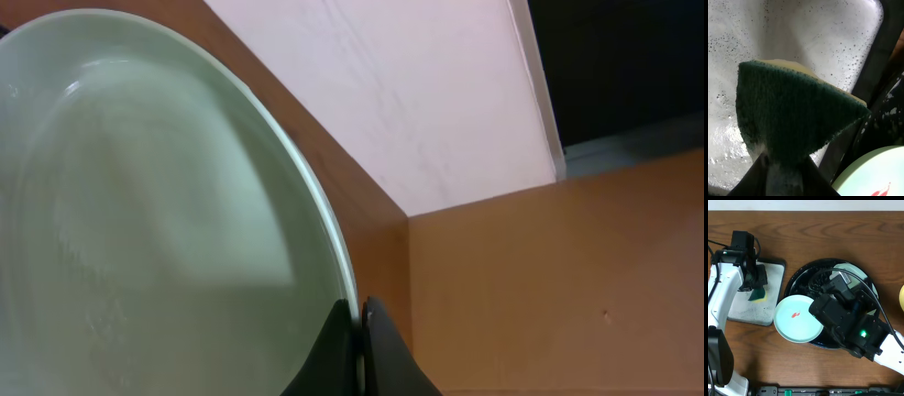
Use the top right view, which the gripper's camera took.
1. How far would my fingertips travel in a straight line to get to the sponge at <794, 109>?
Around 3 cm
